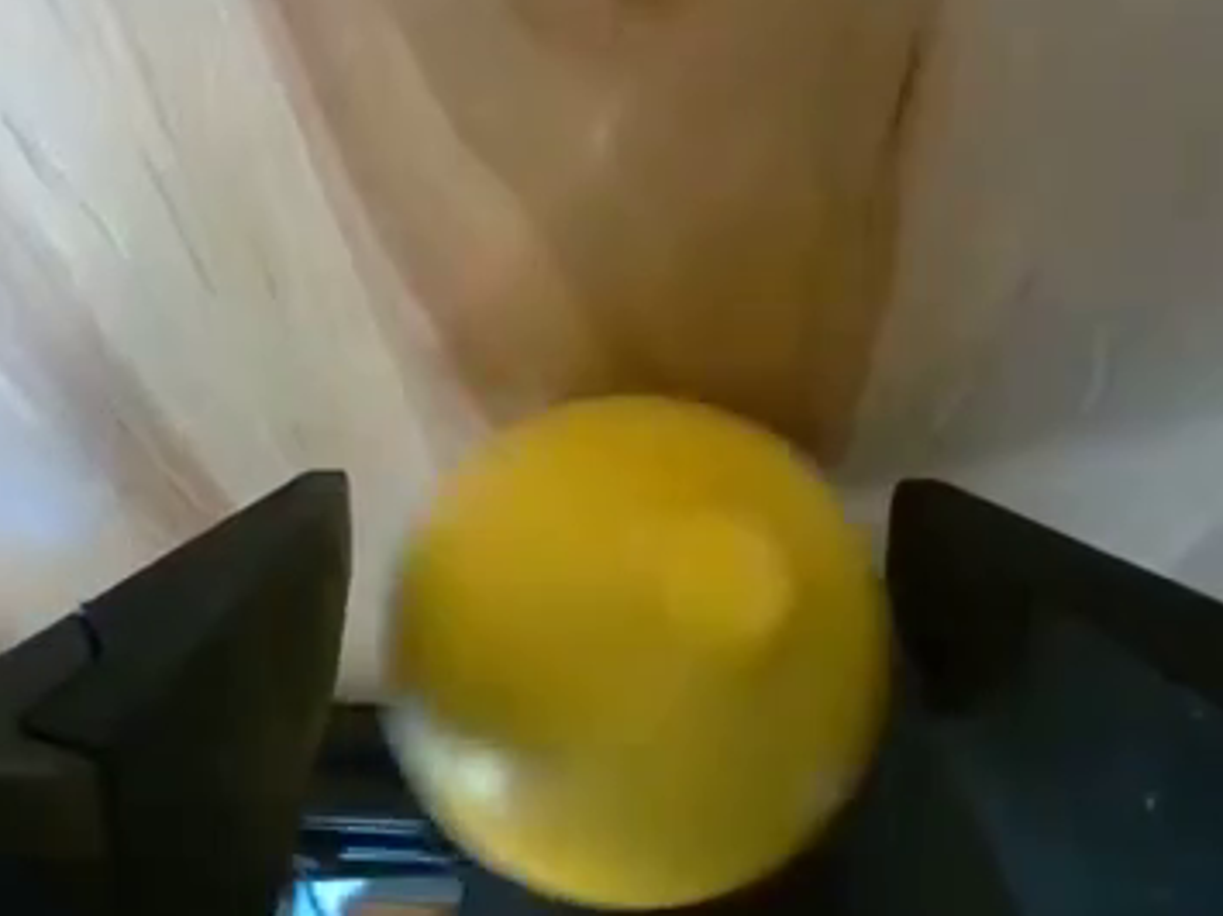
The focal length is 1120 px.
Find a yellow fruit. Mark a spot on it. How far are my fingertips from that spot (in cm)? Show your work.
Where the fingertips would meet: at (626, 522), depth ≈ 11.0 cm
Yellow fruit: at (639, 628), depth ≈ 7.9 cm
Ahead = object depth - fingertip depth = 7.9 - 11.0 = -3.1 cm
Right of the fingertips ≈ -0.2 cm
Down from the fingertips ≈ 0.2 cm
Distance = √(ahead² + right² + down²) = √((-3.1)² + (-0.2)² + 0.2²) = 3.1 cm
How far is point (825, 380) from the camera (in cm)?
9.8
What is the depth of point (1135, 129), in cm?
6.8
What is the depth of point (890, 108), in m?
0.07
